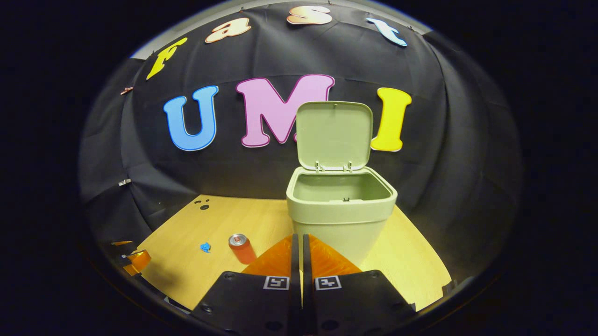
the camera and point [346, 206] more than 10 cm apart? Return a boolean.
true
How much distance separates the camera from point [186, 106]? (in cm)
44.8
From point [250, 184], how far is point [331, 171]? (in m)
0.424
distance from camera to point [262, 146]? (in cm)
55.7
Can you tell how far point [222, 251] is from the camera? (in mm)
386
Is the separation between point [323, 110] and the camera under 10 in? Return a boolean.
false
